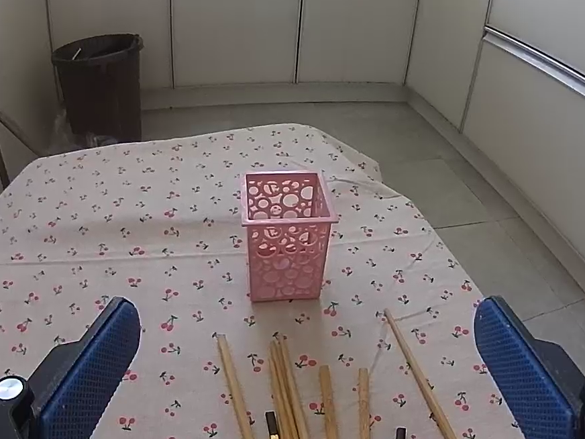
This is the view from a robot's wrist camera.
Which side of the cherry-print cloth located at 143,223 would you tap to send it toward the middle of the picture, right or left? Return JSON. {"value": "left"}
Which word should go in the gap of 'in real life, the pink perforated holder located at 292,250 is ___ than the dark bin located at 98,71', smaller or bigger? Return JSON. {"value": "smaller"}
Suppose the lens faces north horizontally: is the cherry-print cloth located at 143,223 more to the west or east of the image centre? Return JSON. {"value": "west"}
